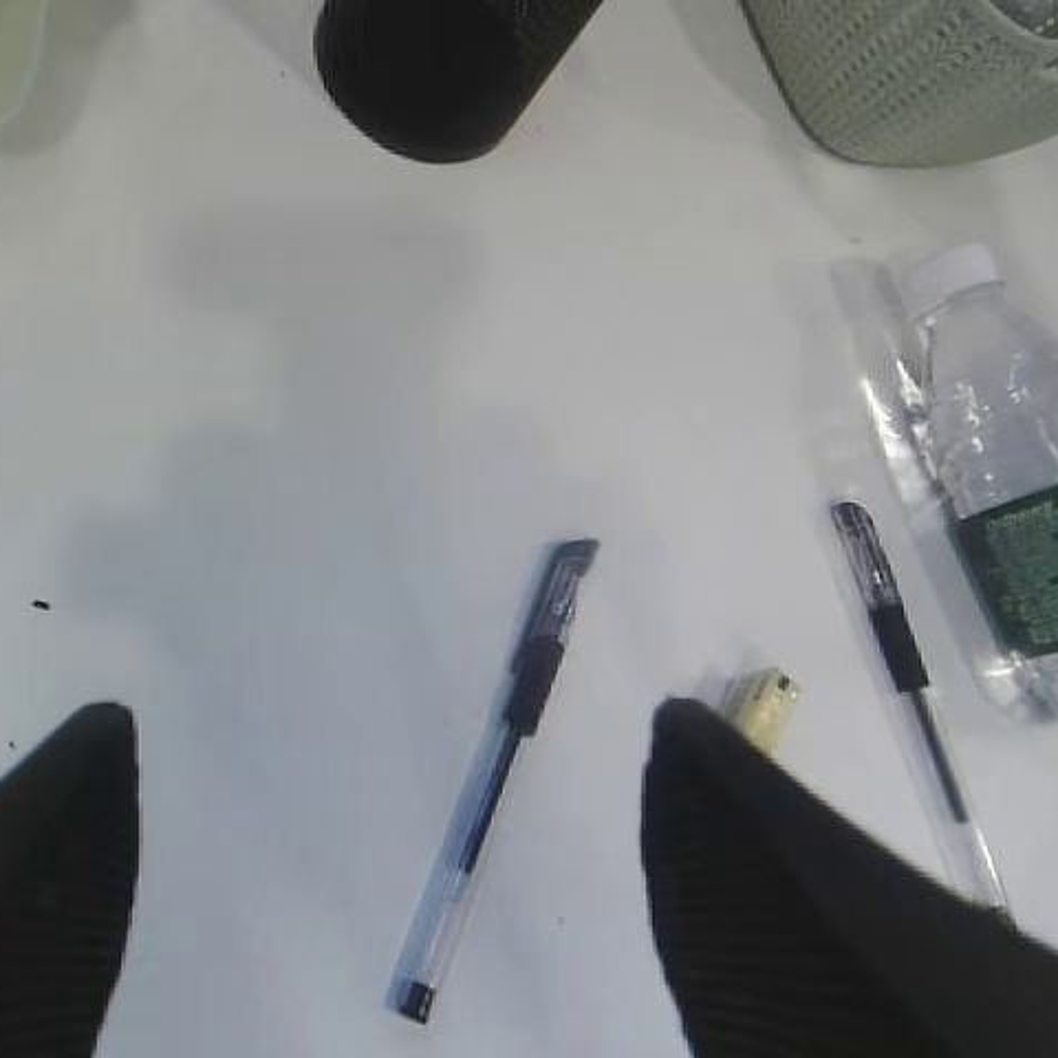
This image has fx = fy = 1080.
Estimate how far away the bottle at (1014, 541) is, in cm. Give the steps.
True size ~ 16.7 cm
Edge pixels: (979, 247), (1034, 704)
Size in pixels = sqrt((1034 - 979)**2 + (704 - 247)**2) = 460 px
Distance from the camera = focal length * true size / size in pixels = 1080 * 16.7 / 460 = 39.2 cm
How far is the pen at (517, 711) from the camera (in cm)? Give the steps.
True size ~ 14.7 cm
Edge pixels: (404, 1014), (582, 540)
Size in pixels = sqrt((582 - 404)**2 + (1014 - 540)**2) = 506 px
Distance from the camera = focal length * true size / size in pixels = 1080 * 14.7 / 506 = 31.4 cm
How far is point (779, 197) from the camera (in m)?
0.437
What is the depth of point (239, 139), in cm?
35.7
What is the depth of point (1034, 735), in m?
0.392
